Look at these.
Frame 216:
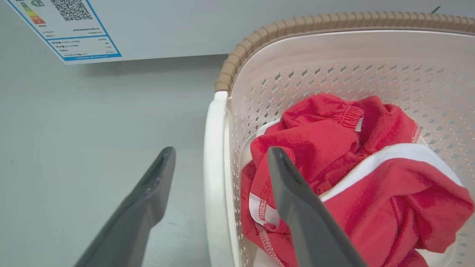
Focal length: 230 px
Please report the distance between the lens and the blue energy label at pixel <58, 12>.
By my estimate, the blue energy label at pixel <58, 12> is 22.8 centimetres from the camera.

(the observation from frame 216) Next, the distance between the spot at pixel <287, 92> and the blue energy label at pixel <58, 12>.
The Euclidean distance from the spot at pixel <287, 92> to the blue energy label at pixel <58, 12> measures 25.2 centimetres.

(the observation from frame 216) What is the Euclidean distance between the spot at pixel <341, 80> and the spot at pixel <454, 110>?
Taking depth into account, the spot at pixel <341, 80> and the spot at pixel <454, 110> are 12.4 centimetres apart.

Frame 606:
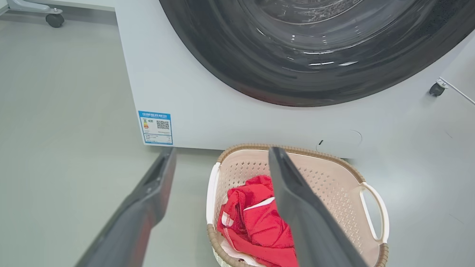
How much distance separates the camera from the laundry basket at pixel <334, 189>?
From where the picture was taken, the laundry basket at pixel <334, 189> is about 50.5 centimetres away.

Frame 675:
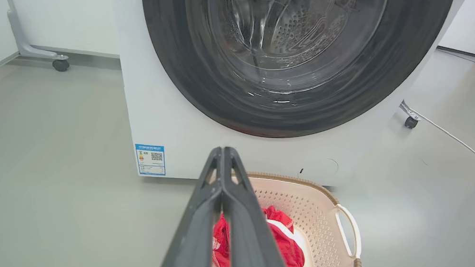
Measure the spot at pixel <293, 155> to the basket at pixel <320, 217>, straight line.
The spot at pixel <293, 155> and the basket at pixel <320, 217> sit about 16.3 centimetres from each other.

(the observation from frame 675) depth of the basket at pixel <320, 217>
The basket at pixel <320, 217> is at a depth of 53.2 centimetres.

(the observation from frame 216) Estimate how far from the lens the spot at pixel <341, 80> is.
From the lens, the spot at pixel <341, 80> is about 24.1 centimetres away.

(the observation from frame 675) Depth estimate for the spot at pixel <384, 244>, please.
The image puts the spot at pixel <384, 244> at a depth of 62.8 centimetres.

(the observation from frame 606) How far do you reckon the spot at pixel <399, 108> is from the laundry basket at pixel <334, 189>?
Going straight from the spot at pixel <399, 108> to the laundry basket at pixel <334, 189> covers 22.7 centimetres.

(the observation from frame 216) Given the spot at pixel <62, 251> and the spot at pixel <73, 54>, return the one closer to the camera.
In the depth comparison of the spot at pixel <62, 251> and the spot at pixel <73, 54>, the closer one is the spot at pixel <62, 251>.

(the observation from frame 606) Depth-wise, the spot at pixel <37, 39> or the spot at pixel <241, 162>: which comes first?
Of the spot at pixel <37, 39> and the spot at pixel <241, 162>, the one in front from the camera's view is the spot at pixel <241, 162>.

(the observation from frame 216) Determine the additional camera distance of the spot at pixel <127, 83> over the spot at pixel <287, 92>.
The offset in depth of the spot at pixel <127, 83> relative to the spot at pixel <287, 92> is 8.7 centimetres.

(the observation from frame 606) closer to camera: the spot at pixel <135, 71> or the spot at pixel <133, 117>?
In the comparison between the spot at pixel <135, 71> and the spot at pixel <133, 117>, the closer to the camera is the spot at pixel <135, 71>.

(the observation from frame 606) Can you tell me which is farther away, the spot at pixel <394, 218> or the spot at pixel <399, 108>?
Comparing the spot at pixel <394, 218> with the spot at pixel <399, 108>, the object at greater depth is the spot at pixel <394, 218>.

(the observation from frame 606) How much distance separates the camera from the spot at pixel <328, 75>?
The spot at pixel <328, 75> sits 42.3 centimetres from the camera.

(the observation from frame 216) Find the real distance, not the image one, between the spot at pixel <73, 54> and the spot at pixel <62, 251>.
The distance of the spot at pixel <73, 54> from the spot at pixel <62, 251> is about 24.0 centimetres.

